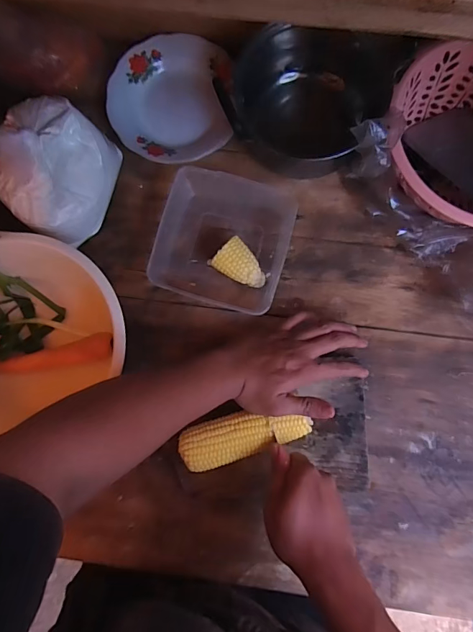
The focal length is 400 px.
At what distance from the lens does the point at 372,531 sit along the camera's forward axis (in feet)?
1.621

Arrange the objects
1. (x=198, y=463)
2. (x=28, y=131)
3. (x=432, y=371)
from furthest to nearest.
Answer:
(x=432, y=371) > (x=198, y=463) > (x=28, y=131)

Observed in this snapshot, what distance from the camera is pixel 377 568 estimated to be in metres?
0.485

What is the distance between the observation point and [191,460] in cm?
45.5

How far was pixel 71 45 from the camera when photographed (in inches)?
19.94

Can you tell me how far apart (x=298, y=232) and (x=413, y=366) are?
228mm

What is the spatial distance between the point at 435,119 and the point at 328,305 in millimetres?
291

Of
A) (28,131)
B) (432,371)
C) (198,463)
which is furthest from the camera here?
(432,371)

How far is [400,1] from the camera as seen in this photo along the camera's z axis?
0.147 meters

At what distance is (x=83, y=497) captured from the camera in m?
0.280

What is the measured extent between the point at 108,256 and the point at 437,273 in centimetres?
43.2

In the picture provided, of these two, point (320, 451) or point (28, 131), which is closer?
point (28, 131)

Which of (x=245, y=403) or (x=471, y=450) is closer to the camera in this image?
(x=245, y=403)

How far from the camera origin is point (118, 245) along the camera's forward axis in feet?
1.776

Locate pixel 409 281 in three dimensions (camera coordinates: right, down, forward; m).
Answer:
(0.228, -0.046, 0.533)

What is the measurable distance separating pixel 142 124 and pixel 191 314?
0.260 m

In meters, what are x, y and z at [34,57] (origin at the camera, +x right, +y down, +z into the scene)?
(-0.247, -0.315, 0.494)

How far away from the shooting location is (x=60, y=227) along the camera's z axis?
0.480 meters

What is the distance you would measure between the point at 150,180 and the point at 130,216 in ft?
0.188

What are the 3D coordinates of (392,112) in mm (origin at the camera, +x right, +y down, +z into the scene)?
(171, -224, 446)

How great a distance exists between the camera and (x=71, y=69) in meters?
0.526

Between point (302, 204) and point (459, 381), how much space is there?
0.305 metres
